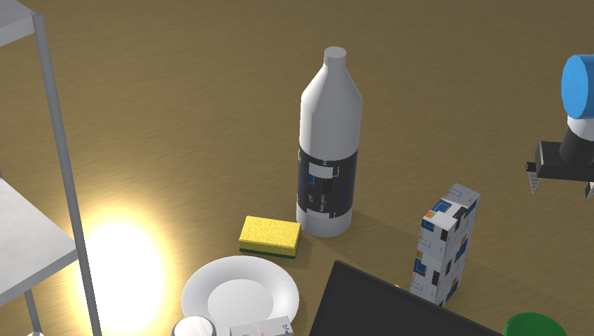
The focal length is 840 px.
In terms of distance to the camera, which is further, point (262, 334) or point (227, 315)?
point (227, 315)

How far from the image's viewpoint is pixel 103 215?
52.68 inches

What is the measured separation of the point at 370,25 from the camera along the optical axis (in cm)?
181.6

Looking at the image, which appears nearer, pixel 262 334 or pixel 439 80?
pixel 262 334

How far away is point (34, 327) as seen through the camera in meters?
1.130

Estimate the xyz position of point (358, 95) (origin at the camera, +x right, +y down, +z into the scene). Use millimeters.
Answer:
(87, -102, 1188)

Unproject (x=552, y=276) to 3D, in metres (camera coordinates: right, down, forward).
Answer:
(0.384, 0.164, 1.267)

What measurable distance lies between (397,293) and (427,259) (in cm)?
12.4

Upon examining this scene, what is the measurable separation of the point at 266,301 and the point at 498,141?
566mm

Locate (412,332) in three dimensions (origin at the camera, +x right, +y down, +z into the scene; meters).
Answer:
(0.139, 0.197, 1.009)

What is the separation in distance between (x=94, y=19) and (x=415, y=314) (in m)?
1.096

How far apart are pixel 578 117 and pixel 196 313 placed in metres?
0.570

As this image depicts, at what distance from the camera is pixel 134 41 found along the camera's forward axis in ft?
5.697

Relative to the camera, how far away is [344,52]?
1149mm

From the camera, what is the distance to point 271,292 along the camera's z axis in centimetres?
121.8

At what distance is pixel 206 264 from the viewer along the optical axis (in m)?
1.241

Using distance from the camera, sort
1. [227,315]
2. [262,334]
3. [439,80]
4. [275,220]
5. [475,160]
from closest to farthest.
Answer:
[262,334] < [227,315] < [275,220] < [475,160] < [439,80]

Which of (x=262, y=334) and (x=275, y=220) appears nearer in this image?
(x=262, y=334)

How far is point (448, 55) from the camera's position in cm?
173.3

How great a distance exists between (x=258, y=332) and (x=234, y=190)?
1.245 ft

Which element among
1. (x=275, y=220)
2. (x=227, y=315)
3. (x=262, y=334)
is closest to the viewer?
(x=262, y=334)

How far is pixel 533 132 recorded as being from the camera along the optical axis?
1.541 meters

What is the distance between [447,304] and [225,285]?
32.2cm
